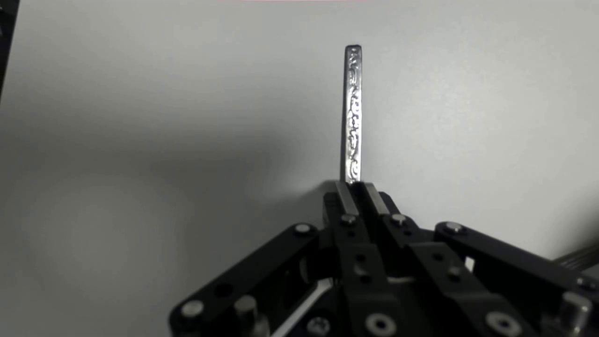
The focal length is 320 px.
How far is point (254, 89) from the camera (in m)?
0.167
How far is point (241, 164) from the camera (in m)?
0.172
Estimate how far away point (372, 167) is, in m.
0.170
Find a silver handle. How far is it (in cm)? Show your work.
Pixel: (353, 117)
Edge pixels: (350, 183), (353, 45)
Apparent span = sqrt((353 - 350)^2 + (183 - 45)^2) = 138 px
Physical span ≈ 7.1 cm
Depth = focal length * physical span / apparent span = 320 * 7.1 / 138 = 16.5 cm
